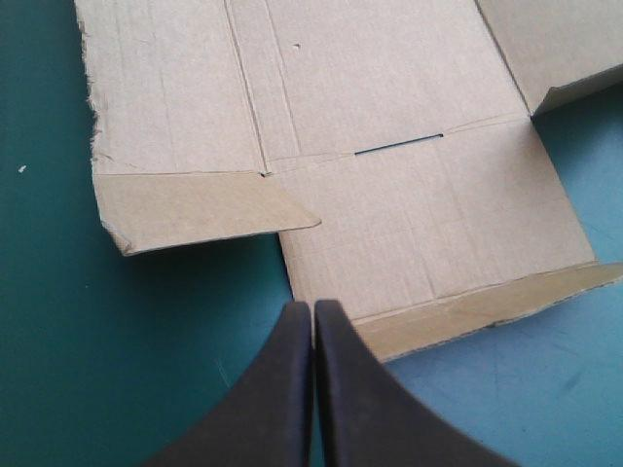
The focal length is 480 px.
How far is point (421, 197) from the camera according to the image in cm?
29.5

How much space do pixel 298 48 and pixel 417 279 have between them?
0.180m

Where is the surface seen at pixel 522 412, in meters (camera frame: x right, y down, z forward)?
(0.110, 0.104, 0.250)

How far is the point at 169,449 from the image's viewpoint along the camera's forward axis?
6.3cm

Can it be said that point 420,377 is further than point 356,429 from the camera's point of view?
Yes

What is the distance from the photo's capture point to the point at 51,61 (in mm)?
334

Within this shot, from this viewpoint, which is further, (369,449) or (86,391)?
(86,391)

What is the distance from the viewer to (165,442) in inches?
9.65

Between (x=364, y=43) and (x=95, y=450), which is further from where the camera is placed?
(x=364, y=43)

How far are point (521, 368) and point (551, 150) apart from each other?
138mm

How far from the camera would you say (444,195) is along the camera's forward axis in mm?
296

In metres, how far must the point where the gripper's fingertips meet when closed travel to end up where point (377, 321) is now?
0.154

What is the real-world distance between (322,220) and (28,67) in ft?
0.750

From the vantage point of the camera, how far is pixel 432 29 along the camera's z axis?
34.5 cm

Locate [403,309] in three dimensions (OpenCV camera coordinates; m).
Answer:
(0.054, 0.056, 0.270)

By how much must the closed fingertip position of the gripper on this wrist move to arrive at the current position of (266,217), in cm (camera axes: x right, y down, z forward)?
(-2.2, -2.8, 12.0)

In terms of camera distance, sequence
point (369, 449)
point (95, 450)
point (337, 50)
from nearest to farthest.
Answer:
point (369, 449)
point (95, 450)
point (337, 50)

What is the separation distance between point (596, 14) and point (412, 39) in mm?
133

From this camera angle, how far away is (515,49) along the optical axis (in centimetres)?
33.7

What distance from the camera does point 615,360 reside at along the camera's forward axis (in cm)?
25.9

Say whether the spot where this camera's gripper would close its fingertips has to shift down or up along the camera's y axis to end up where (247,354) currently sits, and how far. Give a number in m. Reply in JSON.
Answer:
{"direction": "down", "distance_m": 0.047}

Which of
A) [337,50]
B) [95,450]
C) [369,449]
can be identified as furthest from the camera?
[337,50]

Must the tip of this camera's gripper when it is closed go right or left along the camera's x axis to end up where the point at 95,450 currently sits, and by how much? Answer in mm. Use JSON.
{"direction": "left", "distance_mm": 108}

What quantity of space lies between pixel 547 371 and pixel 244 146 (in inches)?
8.49

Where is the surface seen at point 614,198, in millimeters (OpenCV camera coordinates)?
(186, -7, 295)

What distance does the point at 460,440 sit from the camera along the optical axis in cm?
6.3

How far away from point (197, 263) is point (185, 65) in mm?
142
